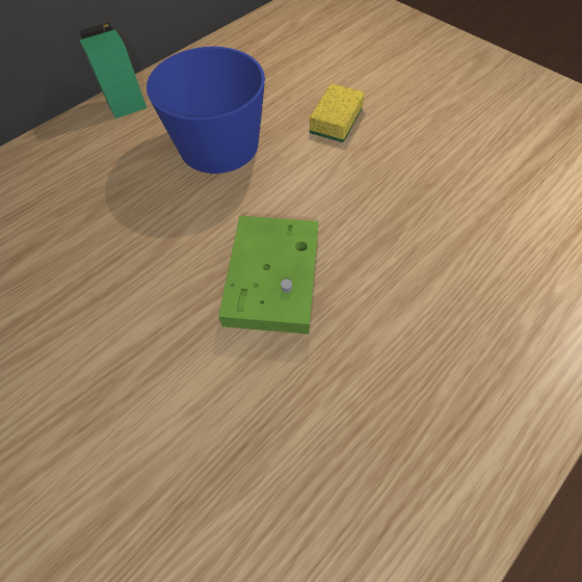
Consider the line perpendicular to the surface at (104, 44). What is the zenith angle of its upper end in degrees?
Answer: Approximately 2°
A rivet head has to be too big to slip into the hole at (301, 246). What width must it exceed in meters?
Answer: Approximately 0.018 m
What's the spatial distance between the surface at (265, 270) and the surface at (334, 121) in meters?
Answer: Approximately 0.325 m
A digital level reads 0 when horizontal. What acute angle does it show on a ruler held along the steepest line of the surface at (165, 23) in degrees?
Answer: Approximately 90°
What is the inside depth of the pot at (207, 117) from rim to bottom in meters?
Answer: Approximately 0.122 m
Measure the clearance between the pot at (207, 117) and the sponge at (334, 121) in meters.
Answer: Approximately 0.088 m
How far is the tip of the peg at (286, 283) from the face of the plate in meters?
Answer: Approximately 0.010 m
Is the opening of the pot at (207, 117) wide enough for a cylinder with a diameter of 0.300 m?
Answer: Nope
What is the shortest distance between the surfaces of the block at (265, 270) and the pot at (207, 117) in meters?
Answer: Approximately 0.120 m
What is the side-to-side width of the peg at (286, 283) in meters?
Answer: Approximately 0.015 m
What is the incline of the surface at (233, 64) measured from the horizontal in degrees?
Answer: Approximately 81°
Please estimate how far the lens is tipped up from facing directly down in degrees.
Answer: Approximately 30°
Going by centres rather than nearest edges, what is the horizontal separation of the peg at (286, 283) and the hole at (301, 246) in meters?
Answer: Approximately 0.072 m
